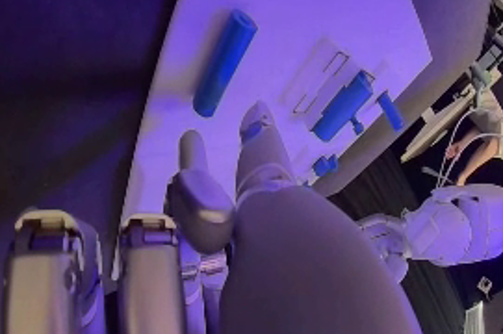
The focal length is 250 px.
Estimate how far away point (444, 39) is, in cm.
27.1
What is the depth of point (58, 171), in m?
0.130
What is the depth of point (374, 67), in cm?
22.5
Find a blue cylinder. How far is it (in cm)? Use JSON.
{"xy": [242, 28], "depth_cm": 10.4}
